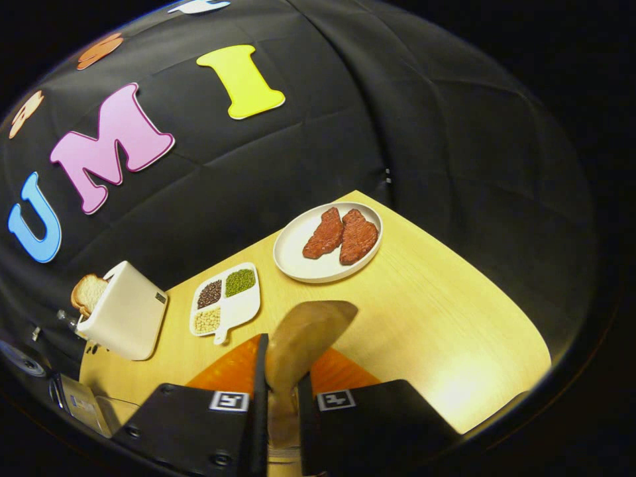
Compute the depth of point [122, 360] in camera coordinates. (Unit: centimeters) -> 26.8 centimeters
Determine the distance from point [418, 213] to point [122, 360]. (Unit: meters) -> 1.082 meters
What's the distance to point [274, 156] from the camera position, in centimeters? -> 53.6 centimeters
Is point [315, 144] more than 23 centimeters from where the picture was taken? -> yes
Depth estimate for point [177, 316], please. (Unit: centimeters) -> 35.8 centimeters
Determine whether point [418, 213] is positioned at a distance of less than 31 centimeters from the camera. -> no
